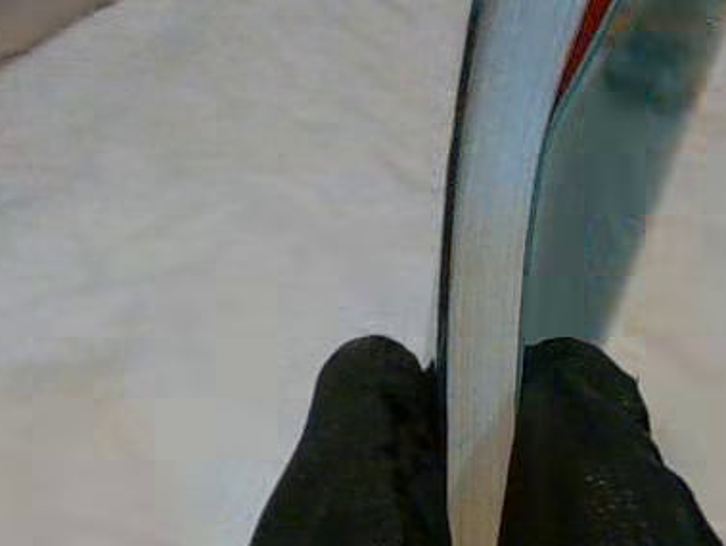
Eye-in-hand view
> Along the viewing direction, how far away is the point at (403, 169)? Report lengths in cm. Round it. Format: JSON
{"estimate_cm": 58}
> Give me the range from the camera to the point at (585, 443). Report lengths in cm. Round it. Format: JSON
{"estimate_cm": 7}
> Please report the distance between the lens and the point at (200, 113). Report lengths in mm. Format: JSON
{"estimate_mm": 690}
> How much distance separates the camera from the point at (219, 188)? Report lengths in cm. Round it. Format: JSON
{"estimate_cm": 57}
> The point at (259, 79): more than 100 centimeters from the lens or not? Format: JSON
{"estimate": false}
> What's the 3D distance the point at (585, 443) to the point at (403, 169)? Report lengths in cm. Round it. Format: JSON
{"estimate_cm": 52}
